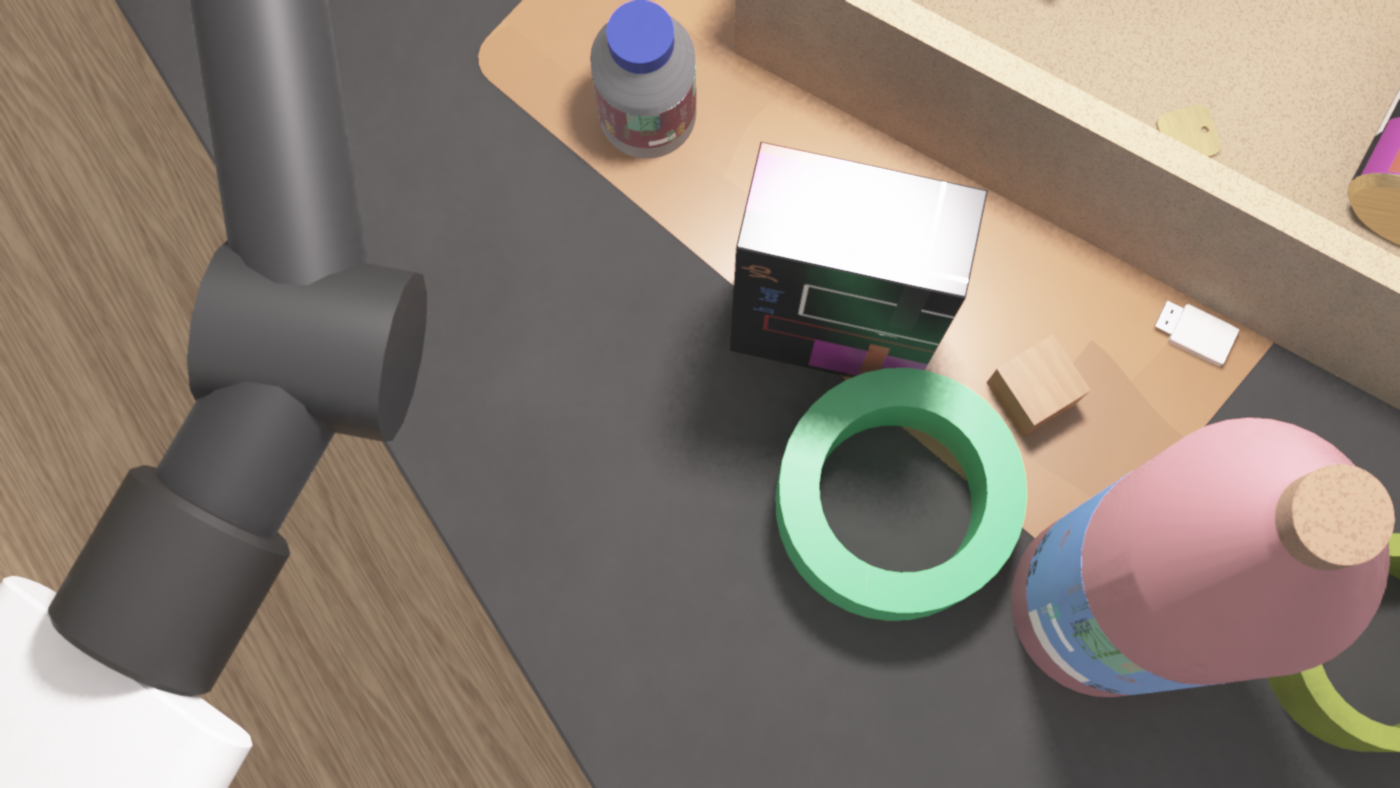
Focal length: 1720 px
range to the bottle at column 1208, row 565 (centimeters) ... 55.2
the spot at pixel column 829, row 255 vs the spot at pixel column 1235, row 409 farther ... spot at pixel column 1235, row 409
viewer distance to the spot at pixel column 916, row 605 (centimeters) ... 76.3
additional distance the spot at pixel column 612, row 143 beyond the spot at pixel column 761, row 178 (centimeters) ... 18.7
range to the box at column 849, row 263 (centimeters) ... 66.2
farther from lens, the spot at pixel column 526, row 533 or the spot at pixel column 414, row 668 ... spot at pixel column 414, row 668
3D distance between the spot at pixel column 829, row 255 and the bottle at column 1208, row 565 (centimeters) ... 19.2
